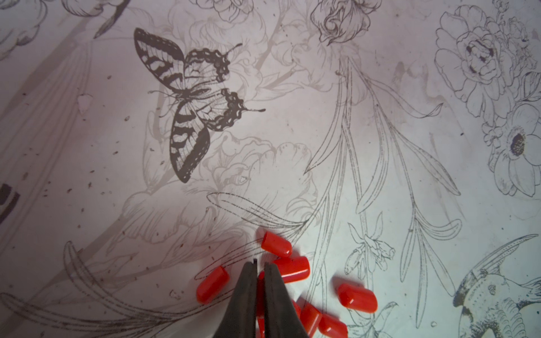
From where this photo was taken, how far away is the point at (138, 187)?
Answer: 0.10 m, roughly.
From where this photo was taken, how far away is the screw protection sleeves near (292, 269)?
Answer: 0.11 m, roughly.
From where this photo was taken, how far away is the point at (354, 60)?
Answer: 0.15 m, roughly.
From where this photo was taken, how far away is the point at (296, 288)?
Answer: 0.11 m, roughly.
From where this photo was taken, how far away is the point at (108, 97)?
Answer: 0.11 m, roughly.
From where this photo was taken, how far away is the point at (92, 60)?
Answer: 0.11 m, roughly.
